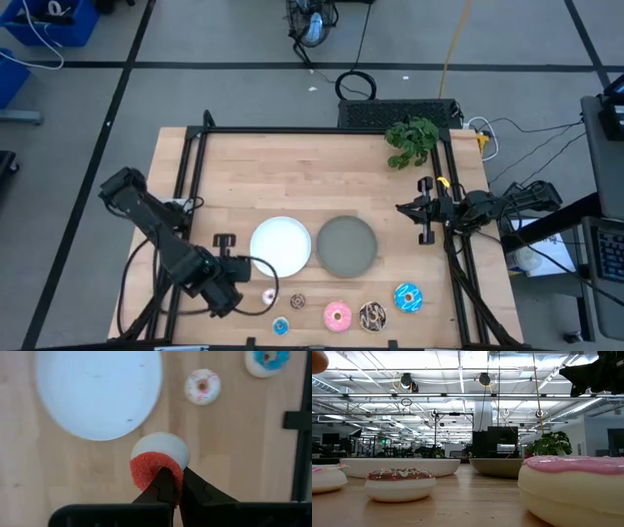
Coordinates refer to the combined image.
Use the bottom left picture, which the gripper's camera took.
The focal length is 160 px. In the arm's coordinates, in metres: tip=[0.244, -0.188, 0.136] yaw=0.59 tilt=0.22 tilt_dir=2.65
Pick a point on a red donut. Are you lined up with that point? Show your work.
Red donut: pixel (151, 468)
Where the gripper would land: (173, 438)
Error right in the image ≈ -0.012 m
Error up in the image ≈ 0.005 m (as if seen from straight overhead; perspective puts the point's pixel below the landing spot)
Image right, in the arm's axes = (cos(yaw), sin(yaw)) = (cos(0.59), sin(0.59)) = (0.831, 0.556)
Image up, in the arm's axes = (-sin(yaw), cos(yaw)) = (-0.556, 0.831)
Move = error right * image right + error up * image up = -0.012 * (0.831, 0.556) + 0.005 * (-0.556, 0.831) = (-0.013, -0.003) m
New position = tip + move = (0.244, -0.188) + (-0.013, -0.003) = (0.231, -0.191) m
Length of the move = sqrt((-0.013)^2 + (-0.003)^2) = 0.013 m
Lined up (within 0.02 m)? 0.013 < 0.02, so yes
